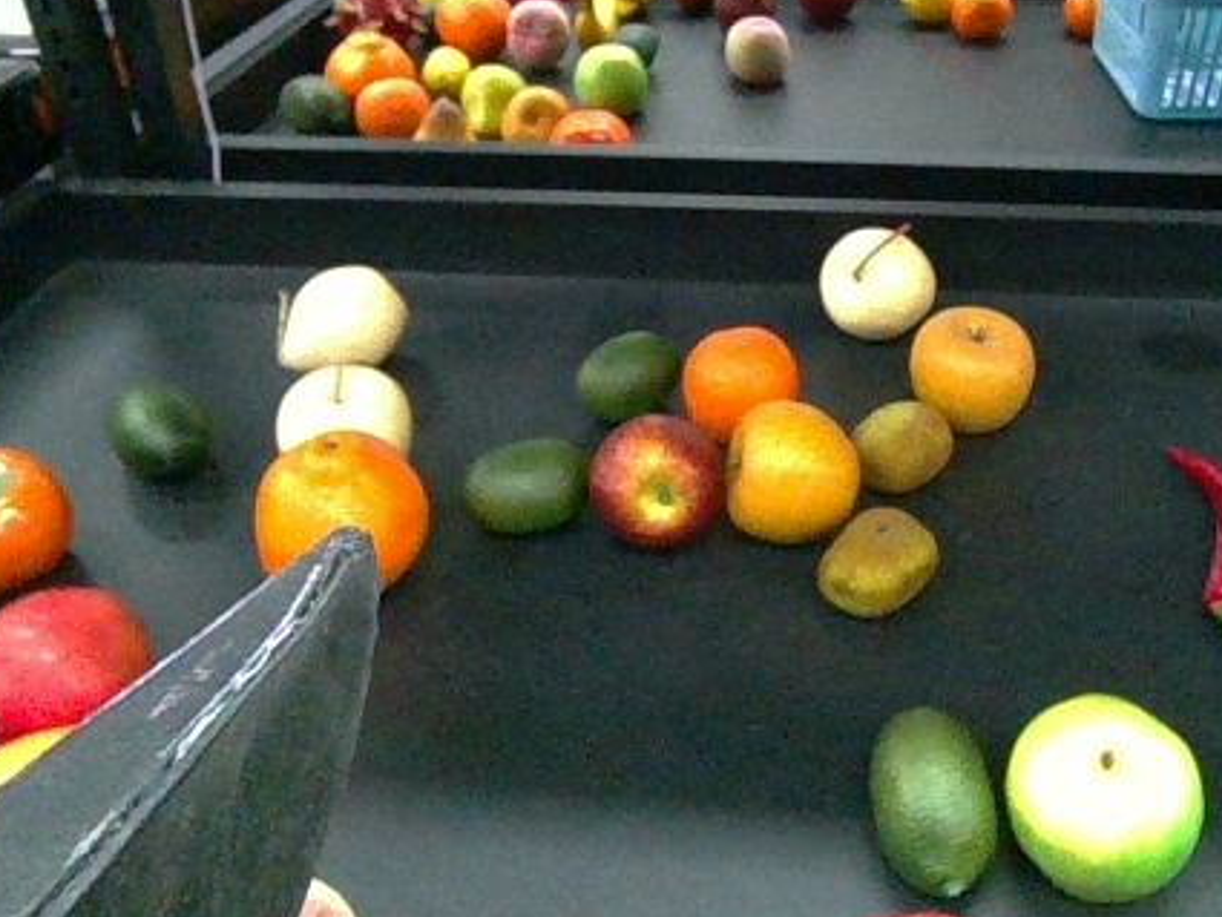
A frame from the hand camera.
Would you say the dark green avocado at 935,797 is wider than 4 cm?
=> Yes.
The dark green avocado at 935,797 — depth? Use a full sentence.
=> The camera depth at the dark green avocado at 935,797 is 50.9 cm.
distance the green-yellow apple at 1108,791 and the dark green avocado at 935,797
Use a full sentence.
=> From the green-yellow apple at 1108,791 to the dark green avocado at 935,797 it is 7.5 cm.
Tell me the actual length of the dark green avocado at 935,797. Use a full sentence.
=> At its longest, the dark green avocado at 935,797 measures roughly 8.3 cm.
